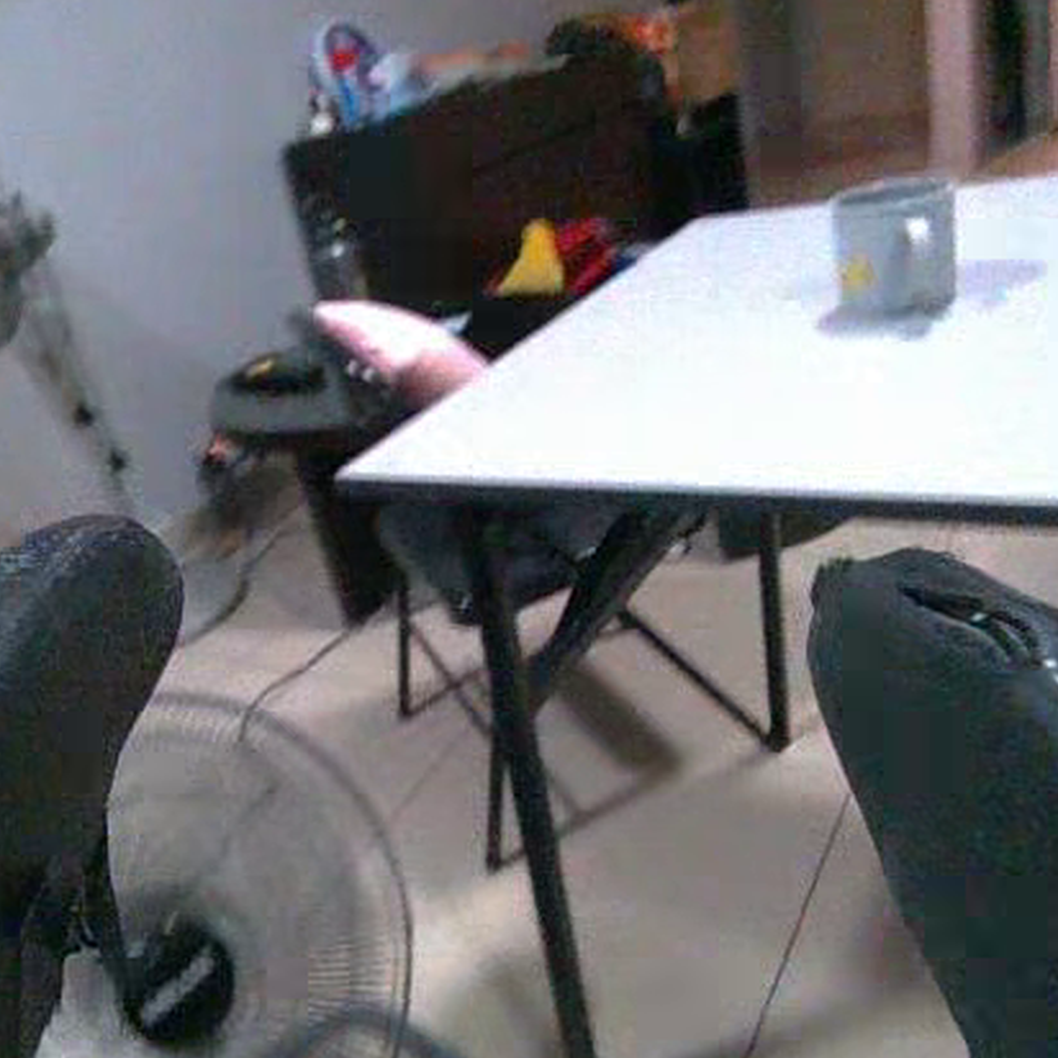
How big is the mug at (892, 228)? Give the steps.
Physical size ~ 9.4 cm
Edges: (892, 181), (892, 312)
Size in the image = 312 - 181 = 131 px
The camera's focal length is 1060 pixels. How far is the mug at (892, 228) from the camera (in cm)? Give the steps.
Distance from the camera = focal length * physical size / size in the image = 1060 * 9.4 / 131 = 76.1 cm
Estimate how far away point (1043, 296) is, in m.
0.68
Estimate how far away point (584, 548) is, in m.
1.04
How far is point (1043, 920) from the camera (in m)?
0.07
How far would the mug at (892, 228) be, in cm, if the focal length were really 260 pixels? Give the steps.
Distance from the camera = focal length * physical size / size in the image = 260 * 9.4 / 131 = 18.7 cm
